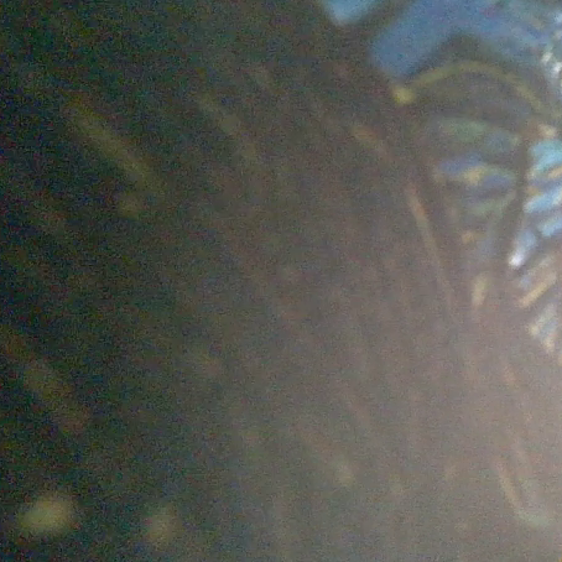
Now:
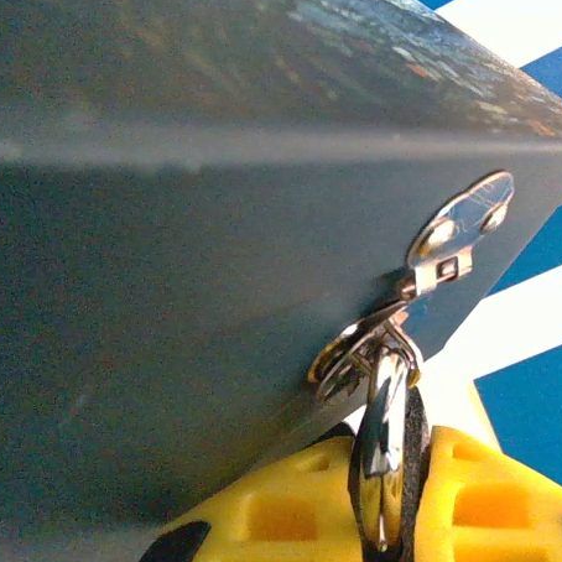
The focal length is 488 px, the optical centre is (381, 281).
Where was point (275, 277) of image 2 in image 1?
out of view
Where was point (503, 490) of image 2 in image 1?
moved
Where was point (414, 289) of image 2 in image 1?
out of view
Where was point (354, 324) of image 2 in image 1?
out of view
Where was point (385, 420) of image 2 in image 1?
moved
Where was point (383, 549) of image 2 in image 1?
out of view
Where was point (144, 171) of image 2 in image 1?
moved
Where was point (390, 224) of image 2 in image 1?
out of view
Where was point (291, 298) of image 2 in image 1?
out of view
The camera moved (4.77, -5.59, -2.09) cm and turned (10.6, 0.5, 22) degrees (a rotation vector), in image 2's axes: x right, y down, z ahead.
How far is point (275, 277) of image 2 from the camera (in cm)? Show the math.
Match in image 1: out of view, so can't triangulate
Estimated depth ≈ 5.5 cm
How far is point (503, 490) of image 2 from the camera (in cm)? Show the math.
Match in image 1: it moved, so can't triangulate
Estimated depth ≈ 7.1 cm
